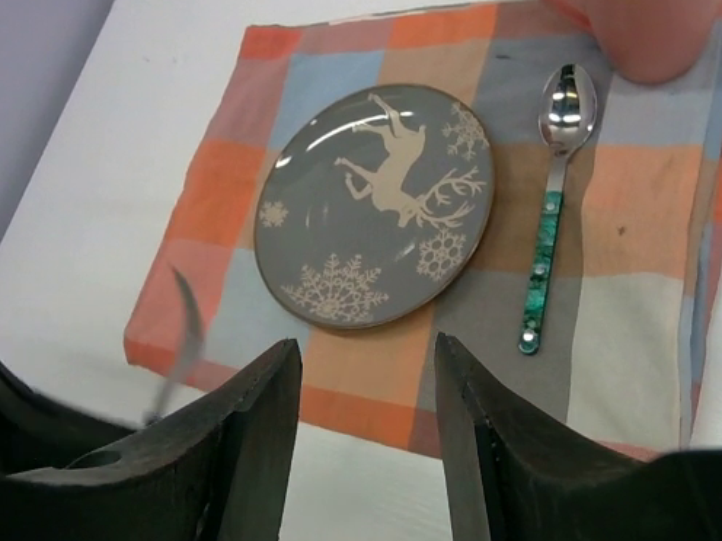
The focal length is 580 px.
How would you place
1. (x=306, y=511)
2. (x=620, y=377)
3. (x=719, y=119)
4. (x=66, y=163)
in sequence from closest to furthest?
(x=620, y=377) < (x=719, y=119) < (x=306, y=511) < (x=66, y=163)

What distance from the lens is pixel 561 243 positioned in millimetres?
385

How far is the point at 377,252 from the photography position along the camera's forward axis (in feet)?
1.473

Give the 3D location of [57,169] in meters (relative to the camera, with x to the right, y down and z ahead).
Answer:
(-0.376, -0.125, 0.727)

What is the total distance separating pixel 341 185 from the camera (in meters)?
0.491

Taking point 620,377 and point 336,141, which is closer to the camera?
point 620,377

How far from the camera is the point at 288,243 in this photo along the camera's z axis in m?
0.491

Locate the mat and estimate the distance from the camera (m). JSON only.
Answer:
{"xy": [632, 214], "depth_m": 0.361}

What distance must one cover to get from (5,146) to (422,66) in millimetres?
571

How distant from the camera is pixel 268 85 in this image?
58.8 centimetres

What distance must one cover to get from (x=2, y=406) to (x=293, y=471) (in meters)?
0.207

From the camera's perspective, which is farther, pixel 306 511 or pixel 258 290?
pixel 258 290

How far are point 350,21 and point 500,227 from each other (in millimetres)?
289

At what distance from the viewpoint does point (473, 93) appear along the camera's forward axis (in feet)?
1.516

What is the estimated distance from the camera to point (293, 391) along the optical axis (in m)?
0.131

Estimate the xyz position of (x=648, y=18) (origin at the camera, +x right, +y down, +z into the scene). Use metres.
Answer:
(0.171, -0.150, 0.333)

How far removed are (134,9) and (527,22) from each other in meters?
0.562

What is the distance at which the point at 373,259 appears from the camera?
0.448m

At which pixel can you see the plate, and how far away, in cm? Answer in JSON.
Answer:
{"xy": [370, 199], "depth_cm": 47.1}
